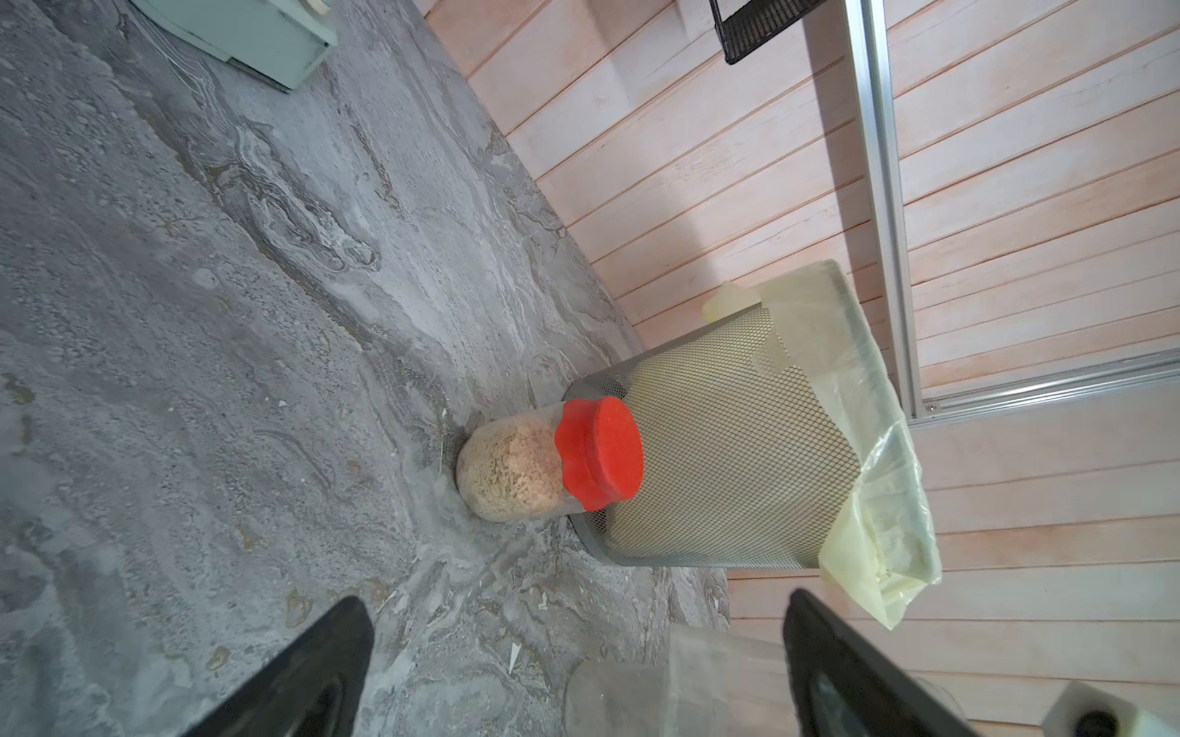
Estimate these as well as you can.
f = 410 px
Measure longest side of the jar near 550,462. Report lengths in centimetres. Roughly is fine. -> 14
